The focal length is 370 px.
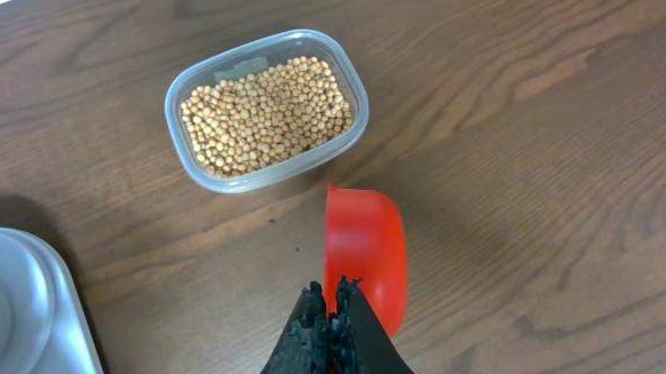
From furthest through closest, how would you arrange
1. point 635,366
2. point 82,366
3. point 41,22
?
1. point 41,22
2. point 635,366
3. point 82,366

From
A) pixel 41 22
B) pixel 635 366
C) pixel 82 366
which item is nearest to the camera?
pixel 82 366

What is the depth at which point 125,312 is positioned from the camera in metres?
0.317

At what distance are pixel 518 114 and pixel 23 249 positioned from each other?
47.5 cm

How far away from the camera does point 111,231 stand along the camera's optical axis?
13.15 inches

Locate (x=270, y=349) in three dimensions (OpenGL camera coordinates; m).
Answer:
(-0.054, -0.140, -0.317)

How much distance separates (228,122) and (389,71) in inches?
7.25

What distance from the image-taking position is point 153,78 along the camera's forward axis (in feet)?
1.241

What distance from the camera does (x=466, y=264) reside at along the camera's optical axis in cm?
34.8

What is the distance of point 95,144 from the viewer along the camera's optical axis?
1.165ft

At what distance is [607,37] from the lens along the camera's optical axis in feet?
1.409

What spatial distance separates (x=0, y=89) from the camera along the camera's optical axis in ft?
1.193

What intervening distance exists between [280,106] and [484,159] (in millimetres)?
210

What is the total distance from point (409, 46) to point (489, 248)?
0.749ft

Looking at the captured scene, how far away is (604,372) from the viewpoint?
0.331 meters

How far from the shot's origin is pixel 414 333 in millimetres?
329

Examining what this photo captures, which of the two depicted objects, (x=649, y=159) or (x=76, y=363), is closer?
(x=76, y=363)

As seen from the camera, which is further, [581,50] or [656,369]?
[581,50]

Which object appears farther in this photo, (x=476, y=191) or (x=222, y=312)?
(x=476, y=191)

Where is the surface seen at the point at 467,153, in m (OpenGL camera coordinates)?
(0.136, 0.033, -0.379)

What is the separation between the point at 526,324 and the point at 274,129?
0.285m

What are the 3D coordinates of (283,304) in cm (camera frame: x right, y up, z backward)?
(-4.4, -10.5, -32.8)

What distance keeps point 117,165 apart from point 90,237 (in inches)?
2.81
